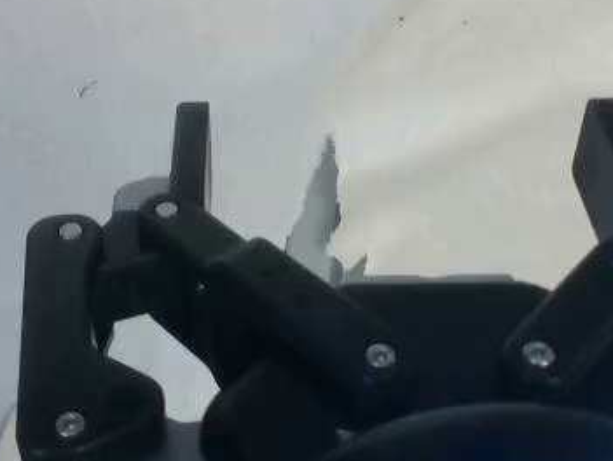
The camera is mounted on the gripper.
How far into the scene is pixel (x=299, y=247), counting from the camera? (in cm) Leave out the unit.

72.7

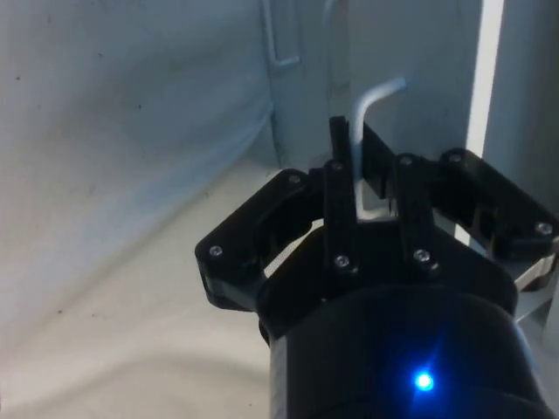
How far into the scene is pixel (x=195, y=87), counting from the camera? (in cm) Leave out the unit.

49.6

